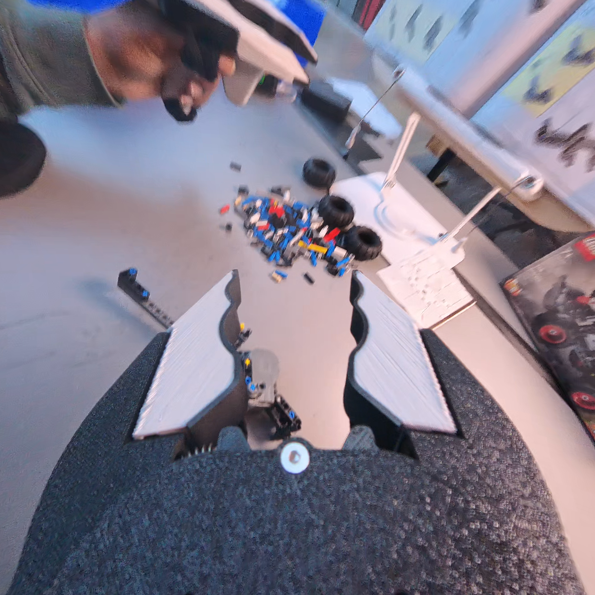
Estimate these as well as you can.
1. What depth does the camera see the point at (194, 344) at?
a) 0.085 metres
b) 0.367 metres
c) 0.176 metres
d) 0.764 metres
a
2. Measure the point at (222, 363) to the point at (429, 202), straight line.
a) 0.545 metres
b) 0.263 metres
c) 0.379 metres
a
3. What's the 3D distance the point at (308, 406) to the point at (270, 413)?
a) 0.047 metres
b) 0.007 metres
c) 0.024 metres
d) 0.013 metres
a
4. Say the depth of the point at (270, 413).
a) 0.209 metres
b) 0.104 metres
a
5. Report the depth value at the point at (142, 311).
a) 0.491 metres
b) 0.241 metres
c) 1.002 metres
b
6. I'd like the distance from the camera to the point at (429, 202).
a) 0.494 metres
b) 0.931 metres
a
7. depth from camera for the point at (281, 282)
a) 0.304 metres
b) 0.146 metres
a
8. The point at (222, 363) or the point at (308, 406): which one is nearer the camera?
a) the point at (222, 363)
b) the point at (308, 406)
a
